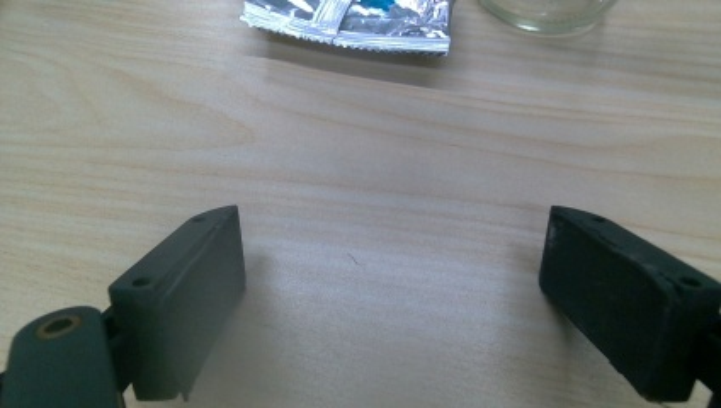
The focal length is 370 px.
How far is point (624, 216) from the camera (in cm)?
11.4
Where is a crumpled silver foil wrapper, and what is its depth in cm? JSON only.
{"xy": [347, 19], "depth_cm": 14.1}
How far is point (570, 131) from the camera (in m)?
0.13
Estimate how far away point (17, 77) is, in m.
0.14
